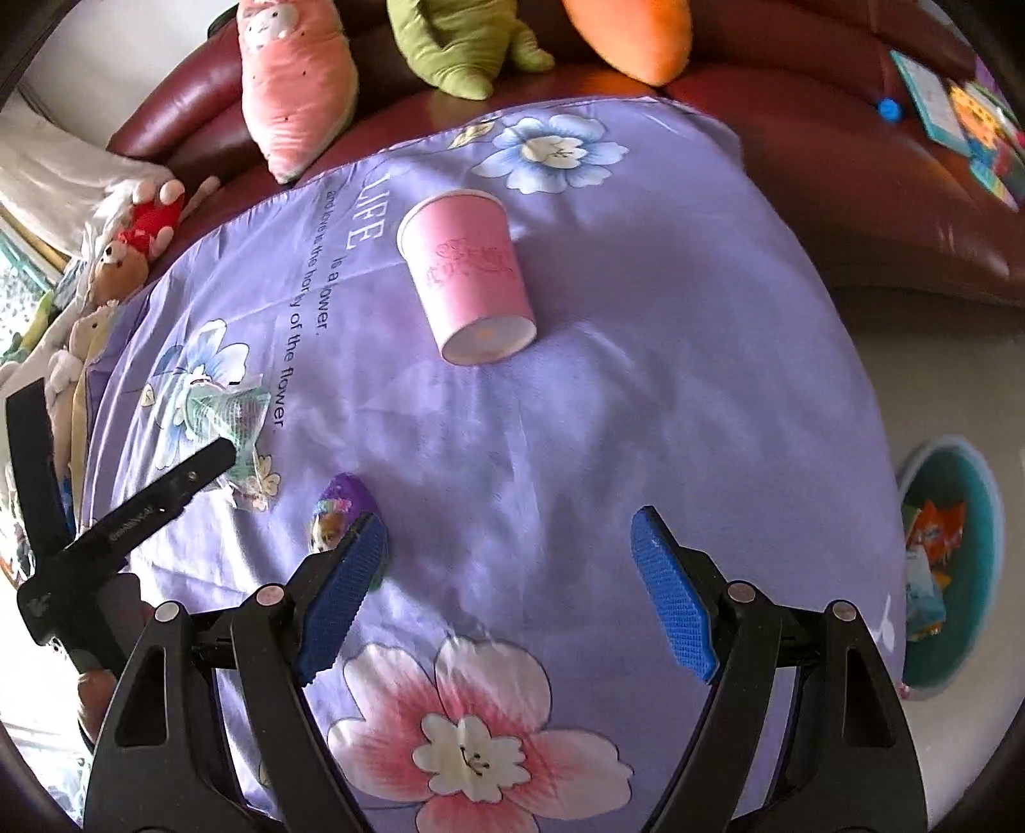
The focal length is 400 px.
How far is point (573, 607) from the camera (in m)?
0.17
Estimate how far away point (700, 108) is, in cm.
41.4
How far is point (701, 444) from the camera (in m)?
0.18
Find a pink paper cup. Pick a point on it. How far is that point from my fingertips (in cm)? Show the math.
Where the fingertips would meet: pixel (509, 522), depth ≈ 12.9 cm
Pink paper cup: pixel (457, 250), depth ≈ 19.3 cm
Forward = object depth − fingertip depth = 19.3 − 12.9 = 6.4 cm
Right of the fingertips ≈ -2.7 cm
Down from the fingertips ≈ -12.2 cm
Distance = √(forward² + right² + down²) = √(6.4² + (-2.7)² + (-12.2)²) = 14.0 cm
